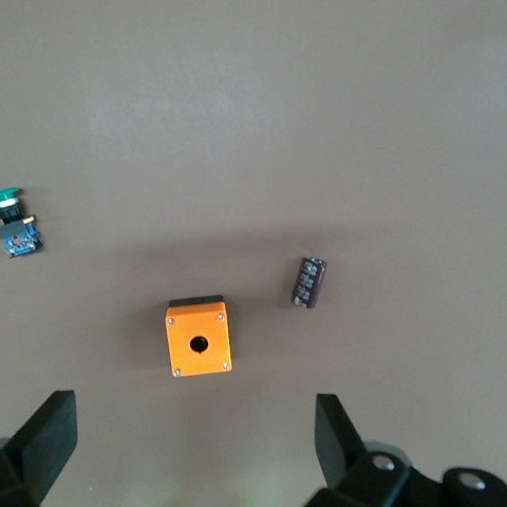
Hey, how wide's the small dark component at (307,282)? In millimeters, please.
roughly 32 millimeters
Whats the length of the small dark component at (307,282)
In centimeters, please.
Roughly 6.5 centimeters at its longest.
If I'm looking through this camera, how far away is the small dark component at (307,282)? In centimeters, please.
Somewhere near 52.1 centimeters.
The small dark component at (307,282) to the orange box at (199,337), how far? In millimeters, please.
About 154 millimeters, straight-line.
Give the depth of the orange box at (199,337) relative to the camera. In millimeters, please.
Roughly 500 millimeters.
